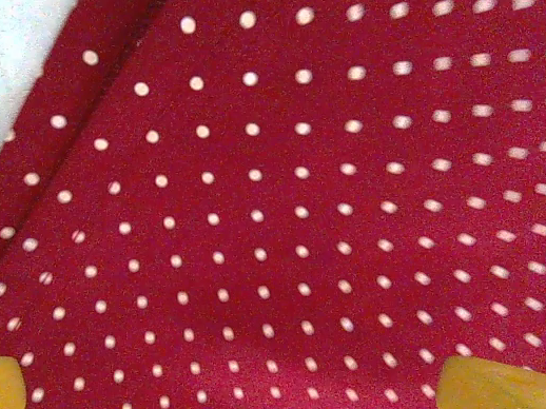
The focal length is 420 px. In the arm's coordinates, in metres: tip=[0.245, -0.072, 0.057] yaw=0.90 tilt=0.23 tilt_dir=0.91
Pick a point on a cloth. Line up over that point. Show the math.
Cloth: pixel (304, 202)
Spot straight below the gripper: (202, 291)
Gap right in the image ≈ 0.029 m
Gap up in the image ≈ 0.026 m
Image right, in the arm's axes = (cos(yaw), sin(yaw)) = (cos(0.90), sin(0.90)) = (0.622, 0.783)
Image up, in the arm's axes = (-sin(yaw), cos(yaw)) = (-0.783, 0.622)
Move = gap right × image right + gap up × image up = 0.029 × (0.622, 0.783) + 0.026 × (-0.783, 0.622) = (-0.002, 0.039) m
Goal = tip + move = (0.245, -0.072) + (-0.002, 0.039) = (0.243, -0.033) m
Length of the move = √((-0.002)² + 0.039²) = 0.039 m
Lined up before the move (within 0.02 m)? 0.039 ≥ 0.02, so no
